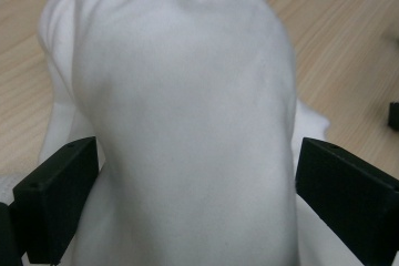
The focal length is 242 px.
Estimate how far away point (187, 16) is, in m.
0.073
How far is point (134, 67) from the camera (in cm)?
6.8
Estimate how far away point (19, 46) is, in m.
0.150
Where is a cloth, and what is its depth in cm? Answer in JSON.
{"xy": [185, 100], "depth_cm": 6.5}
